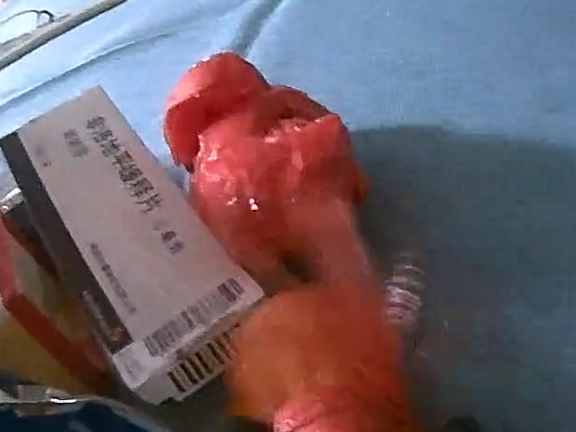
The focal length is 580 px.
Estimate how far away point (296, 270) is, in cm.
14.2
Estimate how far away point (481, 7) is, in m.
0.227
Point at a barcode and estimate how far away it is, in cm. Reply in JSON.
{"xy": [204, 312], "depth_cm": 14.7}
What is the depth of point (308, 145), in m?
0.130
